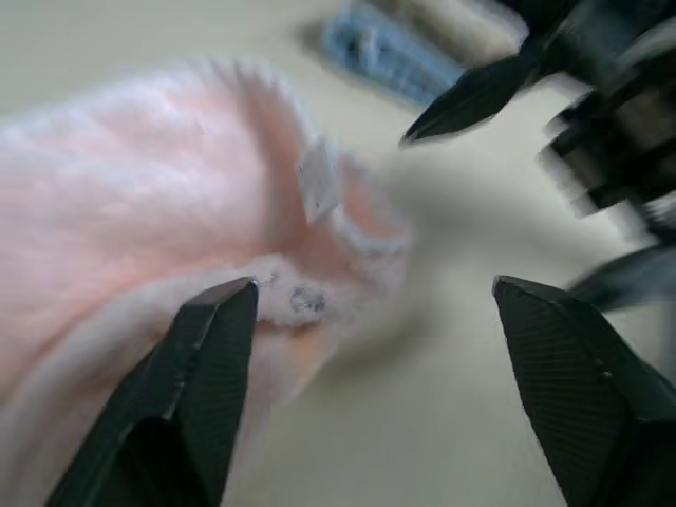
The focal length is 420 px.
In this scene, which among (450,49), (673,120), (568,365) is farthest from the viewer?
(450,49)

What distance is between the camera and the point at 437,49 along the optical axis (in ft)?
1.261

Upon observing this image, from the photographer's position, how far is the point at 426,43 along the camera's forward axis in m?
0.384

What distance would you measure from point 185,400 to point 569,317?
6.4cm

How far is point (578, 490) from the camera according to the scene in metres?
0.068

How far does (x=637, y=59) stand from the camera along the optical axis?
5.01 inches

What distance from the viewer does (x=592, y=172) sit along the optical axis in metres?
0.159

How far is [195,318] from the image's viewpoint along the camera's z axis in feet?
0.233

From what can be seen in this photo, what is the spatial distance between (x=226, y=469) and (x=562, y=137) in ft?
0.535

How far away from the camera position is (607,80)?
5.29 inches

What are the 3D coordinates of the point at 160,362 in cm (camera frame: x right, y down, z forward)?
(-2.7, 1.6, 6.3)

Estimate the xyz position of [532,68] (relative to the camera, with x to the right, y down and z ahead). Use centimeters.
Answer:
(6.6, -6.3, 13.9)

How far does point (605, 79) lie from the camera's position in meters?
0.134

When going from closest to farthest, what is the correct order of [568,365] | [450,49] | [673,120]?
[568,365] → [673,120] → [450,49]

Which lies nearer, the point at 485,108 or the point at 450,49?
the point at 485,108

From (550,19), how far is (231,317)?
14.4cm

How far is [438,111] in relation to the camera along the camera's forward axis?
0.148 m

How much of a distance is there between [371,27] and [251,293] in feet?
1.177

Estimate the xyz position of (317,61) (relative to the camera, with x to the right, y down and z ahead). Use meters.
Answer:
(-0.019, -0.189, 0.406)

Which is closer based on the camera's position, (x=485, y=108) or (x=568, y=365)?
(x=568, y=365)

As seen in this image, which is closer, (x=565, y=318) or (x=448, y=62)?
(x=565, y=318)

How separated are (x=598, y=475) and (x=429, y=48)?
39.5cm

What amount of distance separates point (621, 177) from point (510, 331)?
0.323ft
